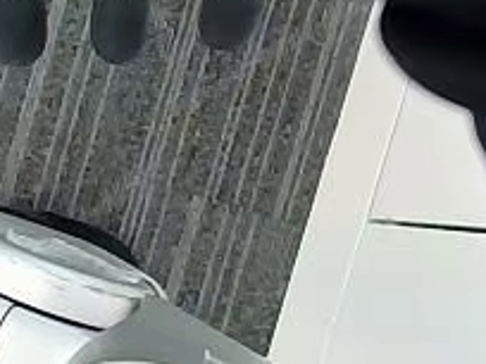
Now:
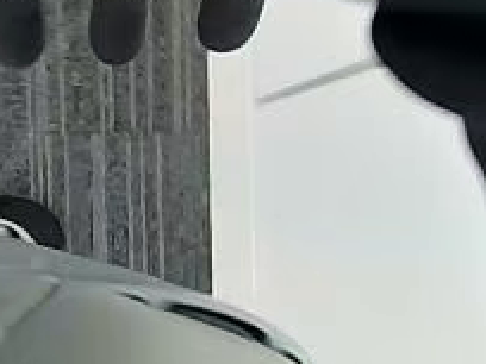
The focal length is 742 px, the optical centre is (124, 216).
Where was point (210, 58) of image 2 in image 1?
[329, 159]
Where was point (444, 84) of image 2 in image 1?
on the gripper
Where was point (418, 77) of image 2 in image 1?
on the gripper
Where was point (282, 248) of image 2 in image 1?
out of view
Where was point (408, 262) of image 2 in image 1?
out of view
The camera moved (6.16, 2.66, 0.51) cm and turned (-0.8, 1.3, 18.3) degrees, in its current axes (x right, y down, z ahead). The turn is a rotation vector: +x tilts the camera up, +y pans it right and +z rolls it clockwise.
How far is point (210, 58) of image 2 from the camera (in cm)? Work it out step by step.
Match in image 1: (329, 159)
Lens distortion: small
Without the rotation = (329, 159) rotated by (0.8, -1.3, -18.3) degrees = (282, 90)
Disparity in x = 282 − 210 = 72 px
Pixels from centre = 282 − 124 = 158 px
Depth = (focal length × move right − pixels from centre × move ahead) ÷ disparity = (742 × 6.16 − 158 × 0.51) ÷ 72 = (4570.72 − 80.58) ÷ 72 = 4490.14 ÷ 72 = 62.4 cm
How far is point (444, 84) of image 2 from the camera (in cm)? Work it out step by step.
Match in image 1: it moves with the camera, so can't triangulate
Depth by eye ≈ 7.2 cm
